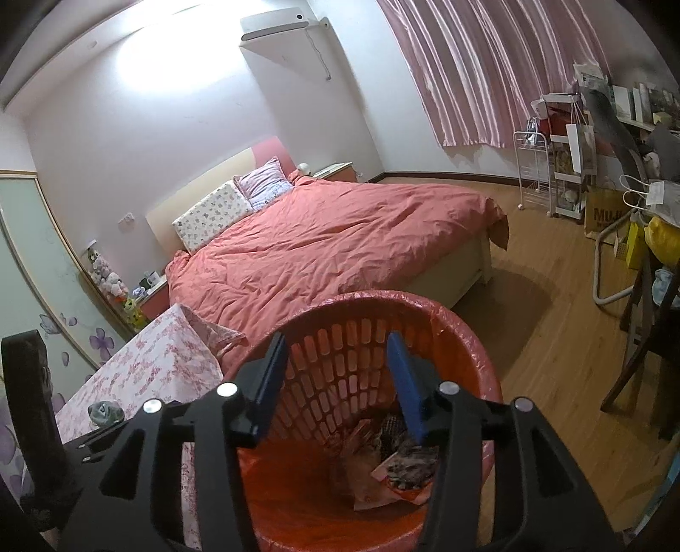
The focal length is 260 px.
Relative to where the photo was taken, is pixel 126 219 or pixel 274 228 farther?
pixel 126 219

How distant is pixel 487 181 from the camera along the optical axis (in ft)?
6.633

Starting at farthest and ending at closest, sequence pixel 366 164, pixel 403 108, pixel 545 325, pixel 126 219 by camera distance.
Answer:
pixel 366 164 > pixel 403 108 > pixel 126 219 > pixel 545 325

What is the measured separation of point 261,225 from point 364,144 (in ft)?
6.099

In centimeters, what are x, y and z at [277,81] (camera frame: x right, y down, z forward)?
(-63.1, -205.2, 211.6)

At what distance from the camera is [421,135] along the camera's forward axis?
230.3cm

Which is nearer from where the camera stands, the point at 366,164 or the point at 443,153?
the point at 443,153

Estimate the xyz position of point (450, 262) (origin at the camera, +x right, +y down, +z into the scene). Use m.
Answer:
(0.422, -0.060, 0.924)

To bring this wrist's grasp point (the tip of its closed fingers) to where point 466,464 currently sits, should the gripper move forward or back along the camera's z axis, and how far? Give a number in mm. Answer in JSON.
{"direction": "back", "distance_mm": 83}

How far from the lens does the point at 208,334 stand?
1.907ft

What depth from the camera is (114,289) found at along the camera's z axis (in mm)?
1731

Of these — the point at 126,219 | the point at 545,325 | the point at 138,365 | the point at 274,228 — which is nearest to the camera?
the point at 138,365

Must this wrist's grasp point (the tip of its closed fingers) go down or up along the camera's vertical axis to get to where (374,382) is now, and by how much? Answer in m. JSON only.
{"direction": "down", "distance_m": 0.119}

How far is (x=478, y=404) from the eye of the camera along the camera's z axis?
6.9 centimetres

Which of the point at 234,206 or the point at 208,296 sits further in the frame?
the point at 234,206

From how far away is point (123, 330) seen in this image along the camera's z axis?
191.9 centimetres

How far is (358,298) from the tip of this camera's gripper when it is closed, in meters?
0.163

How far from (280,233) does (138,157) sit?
1740mm

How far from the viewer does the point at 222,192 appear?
6.745ft

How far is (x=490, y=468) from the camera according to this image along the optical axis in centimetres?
10.9

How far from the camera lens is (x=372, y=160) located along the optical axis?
2975mm

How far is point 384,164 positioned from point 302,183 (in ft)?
4.479

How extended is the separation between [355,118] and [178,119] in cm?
196.6

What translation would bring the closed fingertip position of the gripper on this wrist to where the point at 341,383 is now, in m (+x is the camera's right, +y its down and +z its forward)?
(0.004, 0.118, 0.235)

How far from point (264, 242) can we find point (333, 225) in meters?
0.476

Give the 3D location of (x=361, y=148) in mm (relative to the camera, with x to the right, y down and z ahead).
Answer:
(277, -1547, 2848)

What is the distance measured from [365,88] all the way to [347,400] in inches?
122.06
